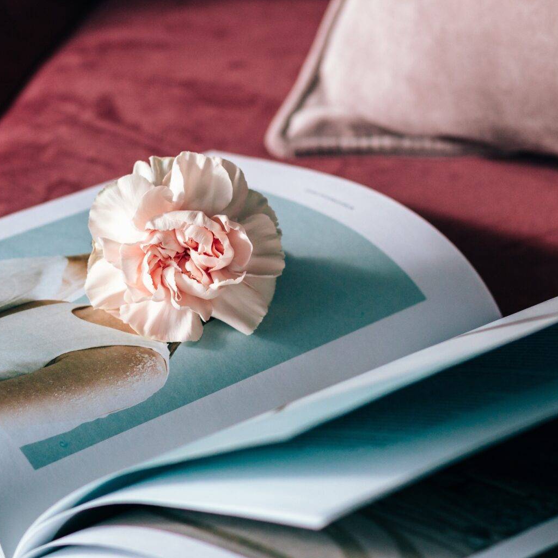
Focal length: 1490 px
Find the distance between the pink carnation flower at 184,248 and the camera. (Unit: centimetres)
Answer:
50.7
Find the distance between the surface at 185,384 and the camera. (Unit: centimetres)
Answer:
50.5
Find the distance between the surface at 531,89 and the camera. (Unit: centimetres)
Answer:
65.8
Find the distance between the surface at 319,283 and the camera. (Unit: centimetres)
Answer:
55.6
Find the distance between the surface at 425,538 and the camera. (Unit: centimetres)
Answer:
42.6
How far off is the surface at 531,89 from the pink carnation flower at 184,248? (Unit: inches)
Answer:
9.0
